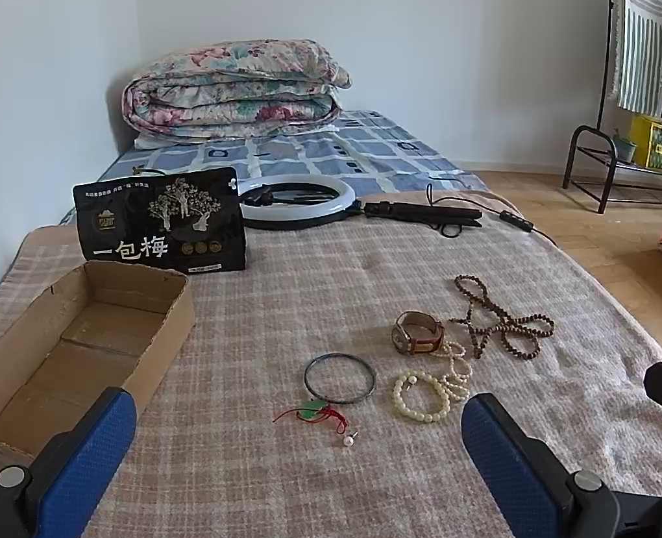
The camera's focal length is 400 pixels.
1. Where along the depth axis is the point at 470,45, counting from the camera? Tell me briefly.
The distance from the camera to the point at 470,45 is 65.2 inches.
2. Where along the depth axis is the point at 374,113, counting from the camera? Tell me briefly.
The distance from the camera to the point at 374,113 is 65.2 inches.
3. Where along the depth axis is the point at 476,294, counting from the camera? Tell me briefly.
The distance from the camera to the point at 476,294 is 20.3 inches.
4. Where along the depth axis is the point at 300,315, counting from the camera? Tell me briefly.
The distance from the camera to the point at 300,315 is 18.6 inches.
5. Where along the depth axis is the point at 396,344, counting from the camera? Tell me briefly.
The distance from the camera to the point at 396,344 is 16.8 inches.
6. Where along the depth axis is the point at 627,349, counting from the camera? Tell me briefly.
The distance from the camera to the point at 627,349 is 16.4 inches.
